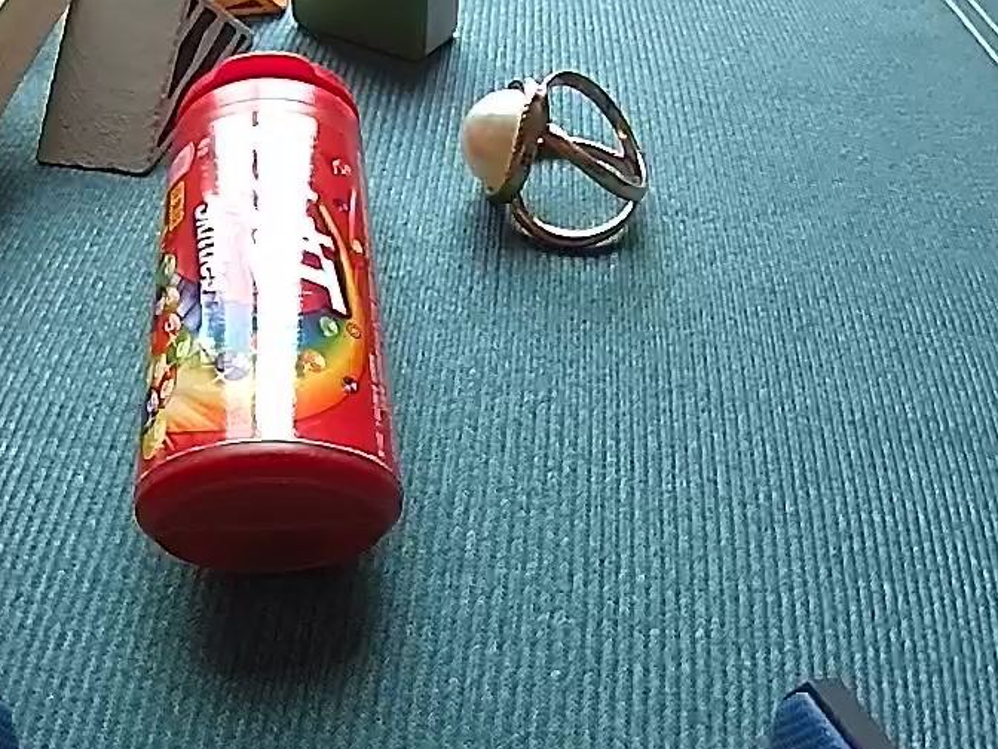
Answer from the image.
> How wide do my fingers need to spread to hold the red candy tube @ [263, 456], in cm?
3.1 centimetres
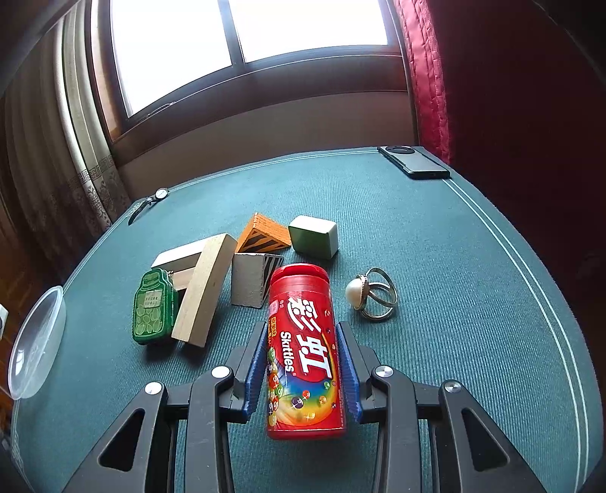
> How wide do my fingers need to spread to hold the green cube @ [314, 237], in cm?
4.4 centimetres
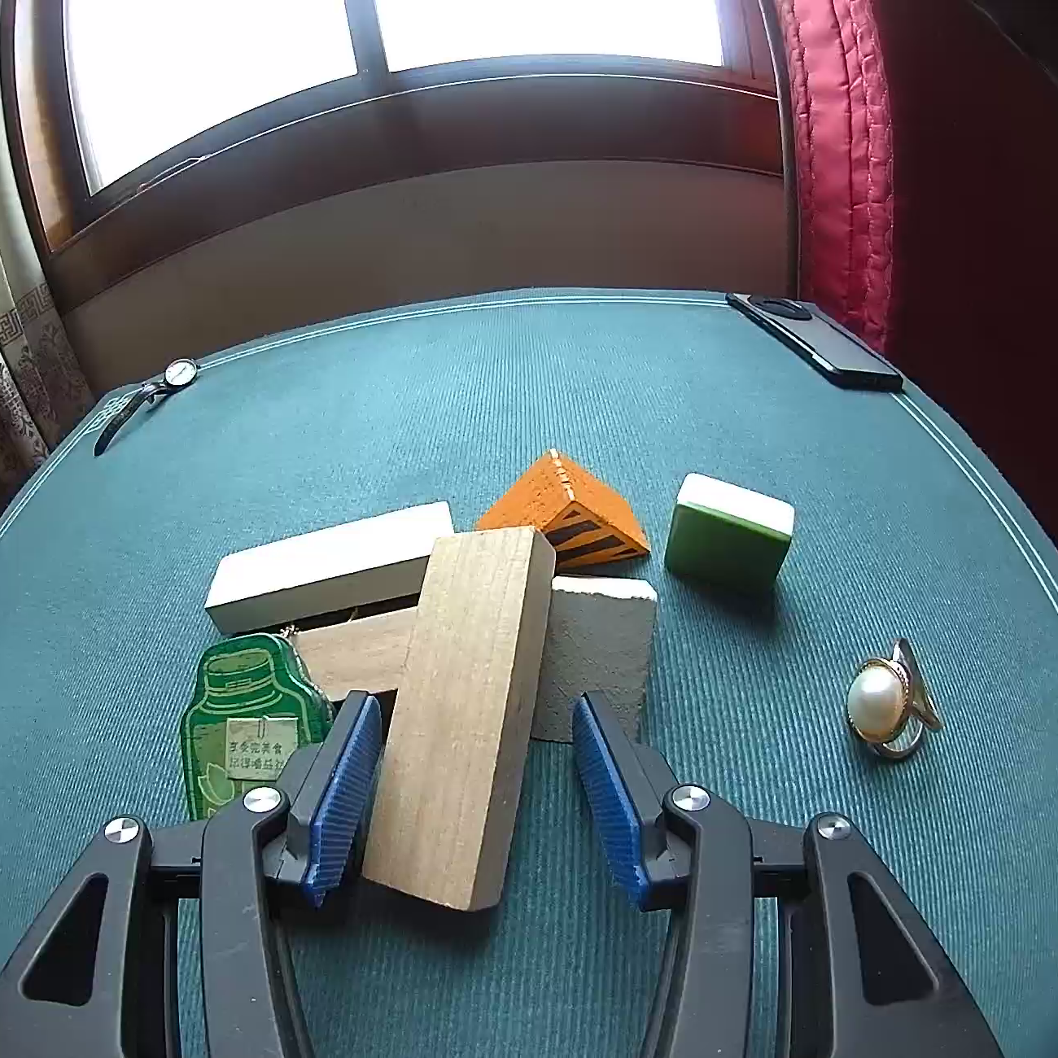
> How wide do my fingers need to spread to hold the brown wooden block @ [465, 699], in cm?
3.2 centimetres
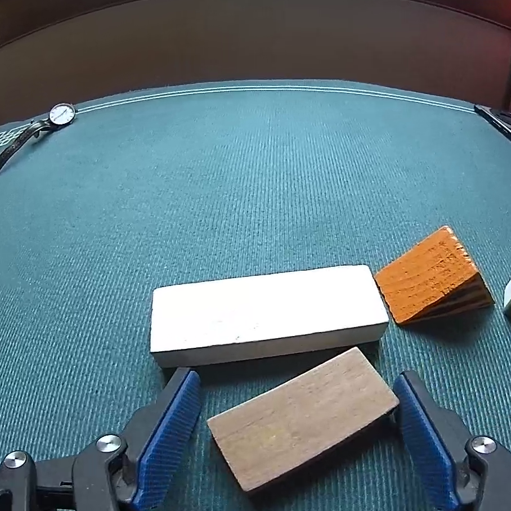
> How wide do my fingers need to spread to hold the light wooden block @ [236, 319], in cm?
3.2 centimetres
